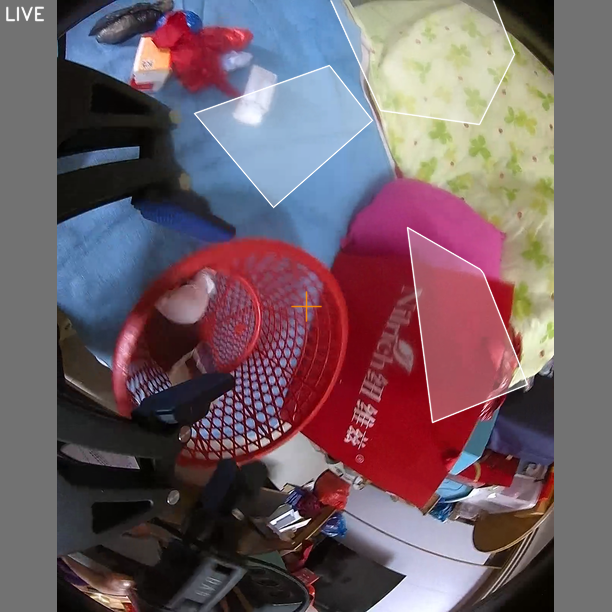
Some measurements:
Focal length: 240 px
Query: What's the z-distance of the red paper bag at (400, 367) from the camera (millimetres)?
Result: 274mm
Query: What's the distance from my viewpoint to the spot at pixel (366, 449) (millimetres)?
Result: 286mm
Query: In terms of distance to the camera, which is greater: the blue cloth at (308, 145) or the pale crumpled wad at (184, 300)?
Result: the blue cloth
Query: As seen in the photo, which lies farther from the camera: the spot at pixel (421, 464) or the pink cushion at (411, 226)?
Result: the pink cushion at (411, 226)
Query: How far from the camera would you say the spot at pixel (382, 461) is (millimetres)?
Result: 260mm
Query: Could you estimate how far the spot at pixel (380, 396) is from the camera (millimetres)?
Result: 283mm
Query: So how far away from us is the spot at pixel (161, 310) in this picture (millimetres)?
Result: 230mm
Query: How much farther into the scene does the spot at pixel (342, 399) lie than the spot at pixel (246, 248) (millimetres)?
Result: 175mm
